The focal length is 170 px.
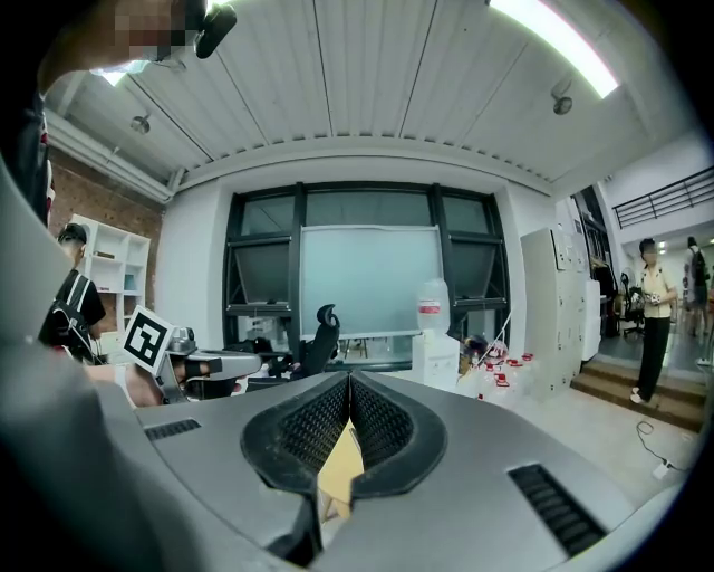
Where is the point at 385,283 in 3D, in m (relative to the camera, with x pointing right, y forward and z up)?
(0.313, 1.775, 0.046)

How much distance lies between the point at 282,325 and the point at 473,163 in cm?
289.6

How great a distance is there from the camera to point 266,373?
4.740 ft

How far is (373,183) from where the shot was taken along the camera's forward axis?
1787 mm

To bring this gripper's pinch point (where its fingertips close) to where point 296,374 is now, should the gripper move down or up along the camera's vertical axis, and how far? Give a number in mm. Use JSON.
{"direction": "down", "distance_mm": 768}

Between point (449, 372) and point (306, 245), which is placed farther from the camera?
point (306, 245)

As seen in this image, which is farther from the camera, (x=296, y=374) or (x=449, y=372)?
(x=296, y=374)

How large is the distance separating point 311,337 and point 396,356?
3.218 ft

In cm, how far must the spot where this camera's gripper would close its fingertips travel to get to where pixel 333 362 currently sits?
188.9

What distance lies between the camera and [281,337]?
182.4 centimetres

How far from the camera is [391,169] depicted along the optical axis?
1.586 m

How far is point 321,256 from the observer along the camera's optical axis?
69.36 inches

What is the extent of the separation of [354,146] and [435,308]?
1710 mm

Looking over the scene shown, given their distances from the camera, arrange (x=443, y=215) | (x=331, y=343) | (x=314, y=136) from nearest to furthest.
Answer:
(x=331, y=343)
(x=314, y=136)
(x=443, y=215)

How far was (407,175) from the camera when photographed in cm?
167.9

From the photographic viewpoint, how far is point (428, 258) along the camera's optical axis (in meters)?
1.796

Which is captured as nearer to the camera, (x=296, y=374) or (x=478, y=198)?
(x=296, y=374)

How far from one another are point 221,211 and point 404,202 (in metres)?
2.172

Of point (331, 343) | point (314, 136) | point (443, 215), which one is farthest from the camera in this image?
point (443, 215)

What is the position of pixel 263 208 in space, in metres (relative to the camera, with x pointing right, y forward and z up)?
(-1.161, 1.868, 0.999)

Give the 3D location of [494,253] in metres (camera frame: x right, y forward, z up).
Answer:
(1.801, 1.813, 0.448)

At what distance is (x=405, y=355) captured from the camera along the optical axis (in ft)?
6.060

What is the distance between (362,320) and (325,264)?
2.317 feet

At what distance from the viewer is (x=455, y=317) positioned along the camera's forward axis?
6.855 ft

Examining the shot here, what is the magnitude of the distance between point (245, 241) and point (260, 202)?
1.986 ft

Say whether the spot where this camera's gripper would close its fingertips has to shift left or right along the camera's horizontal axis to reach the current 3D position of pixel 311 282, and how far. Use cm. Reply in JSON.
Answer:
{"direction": "left", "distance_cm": 45.9}

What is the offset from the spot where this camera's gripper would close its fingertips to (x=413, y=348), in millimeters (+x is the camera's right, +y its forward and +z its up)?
(501, 1265, -468)
